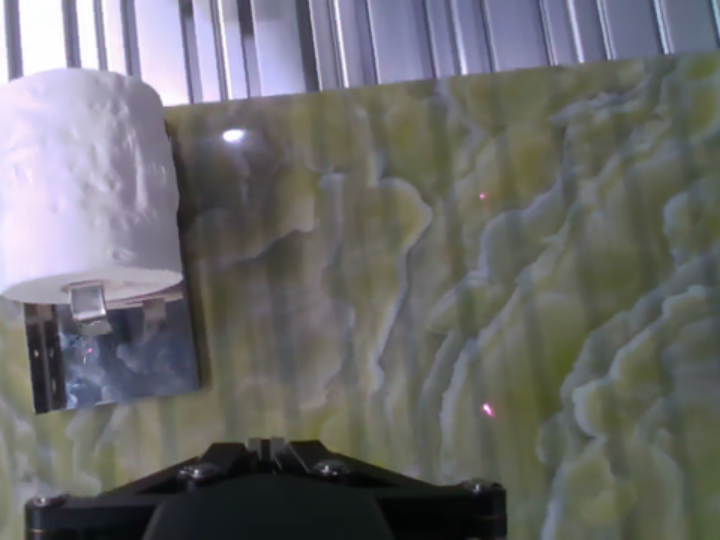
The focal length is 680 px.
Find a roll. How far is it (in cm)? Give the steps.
Location: (80, 171)
Edges: (74, 70), (85, 281)
Size in the image = sqrt((85 - 74)**2 + (281 - 70)**2) = 211 px
True size ~ 10.7 cm
Distance = focal length * true size / size in the image = 680 * 10.7 / 211 = 34.5 cm
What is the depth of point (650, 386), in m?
0.428
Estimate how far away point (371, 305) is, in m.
0.437
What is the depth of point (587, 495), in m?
0.420
